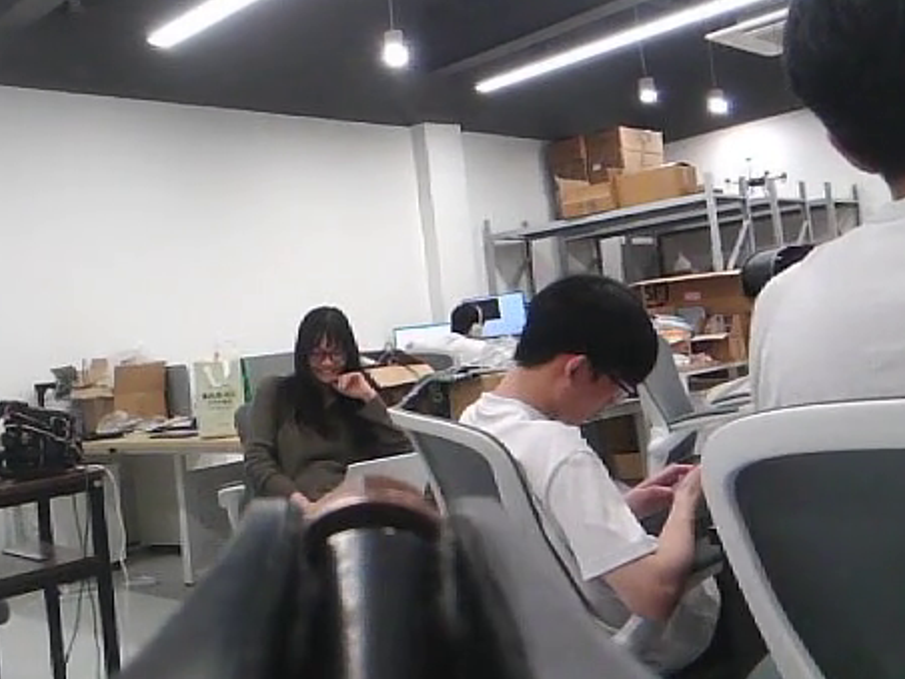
Query: Poking the cardboard box at (675,181) so it moves away from the image's vertical centre line: right or left side?
Result: left
Query: With columns numbered from the right edge, is the column shift that would bring the cardboard box at (675,181) to the centre positive or negative?
Result: positive
